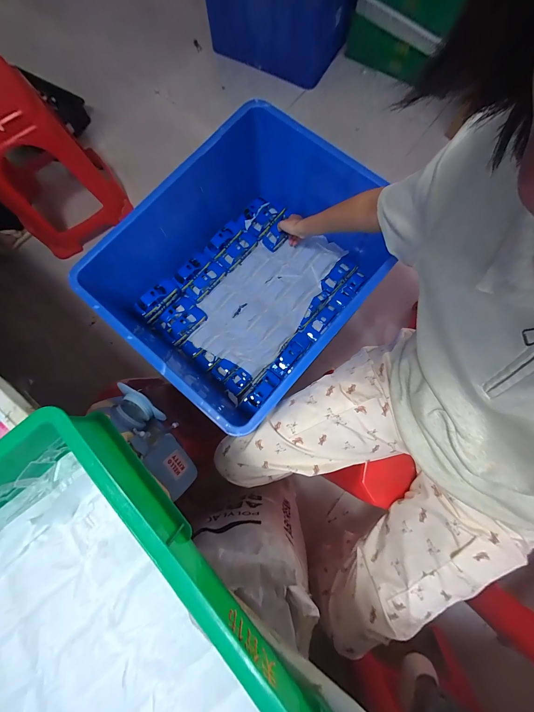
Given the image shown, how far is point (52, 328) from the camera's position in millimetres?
1006

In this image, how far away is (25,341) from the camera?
0.946 metres

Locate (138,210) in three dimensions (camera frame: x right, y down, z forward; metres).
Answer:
(-0.273, -0.308, 0.568)

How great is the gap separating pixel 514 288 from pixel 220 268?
0.706 meters

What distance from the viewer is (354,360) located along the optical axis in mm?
539

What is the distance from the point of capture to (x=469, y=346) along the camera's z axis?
0.294m

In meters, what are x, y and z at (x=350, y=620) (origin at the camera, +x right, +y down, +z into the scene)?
(0.152, 0.482, 0.487)

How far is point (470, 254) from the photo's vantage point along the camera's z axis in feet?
0.858

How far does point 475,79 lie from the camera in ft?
4.354

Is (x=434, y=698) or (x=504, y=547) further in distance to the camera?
(x=434, y=698)

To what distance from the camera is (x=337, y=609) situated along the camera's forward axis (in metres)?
0.544

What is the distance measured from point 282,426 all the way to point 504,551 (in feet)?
1.228

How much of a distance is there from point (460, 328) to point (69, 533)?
1.555 ft

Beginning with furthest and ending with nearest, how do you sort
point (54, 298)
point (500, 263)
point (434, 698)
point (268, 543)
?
point (54, 298), point (434, 698), point (268, 543), point (500, 263)

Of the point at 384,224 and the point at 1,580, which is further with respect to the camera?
the point at 384,224

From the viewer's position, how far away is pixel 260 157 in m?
0.724

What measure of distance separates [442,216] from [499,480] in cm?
31.8

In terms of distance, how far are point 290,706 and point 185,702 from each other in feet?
0.320

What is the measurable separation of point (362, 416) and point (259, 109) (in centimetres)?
70.8

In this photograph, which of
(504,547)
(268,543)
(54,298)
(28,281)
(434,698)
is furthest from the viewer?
(28,281)

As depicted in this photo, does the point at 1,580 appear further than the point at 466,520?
No

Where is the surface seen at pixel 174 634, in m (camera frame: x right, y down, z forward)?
(-0.081, 0.244, 0.235)

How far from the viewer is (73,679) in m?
0.234
